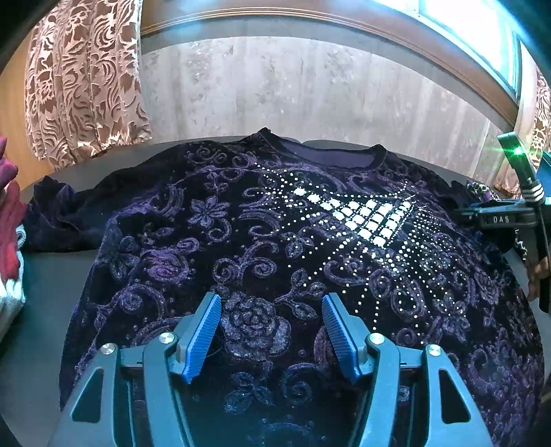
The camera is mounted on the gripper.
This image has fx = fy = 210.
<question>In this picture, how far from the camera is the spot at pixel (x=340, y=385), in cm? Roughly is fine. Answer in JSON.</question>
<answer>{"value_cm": 9}</answer>
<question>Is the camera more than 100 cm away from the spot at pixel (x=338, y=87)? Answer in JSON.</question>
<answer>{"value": false}</answer>
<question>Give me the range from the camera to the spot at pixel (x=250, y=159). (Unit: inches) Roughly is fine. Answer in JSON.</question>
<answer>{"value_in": 10}</answer>
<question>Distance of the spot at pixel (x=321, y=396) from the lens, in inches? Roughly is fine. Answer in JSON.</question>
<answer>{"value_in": 3}</answer>
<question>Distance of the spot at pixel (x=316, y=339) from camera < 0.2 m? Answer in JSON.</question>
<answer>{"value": true}</answer>
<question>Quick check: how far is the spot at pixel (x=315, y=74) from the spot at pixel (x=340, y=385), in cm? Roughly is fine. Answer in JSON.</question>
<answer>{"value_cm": 60}</answer>
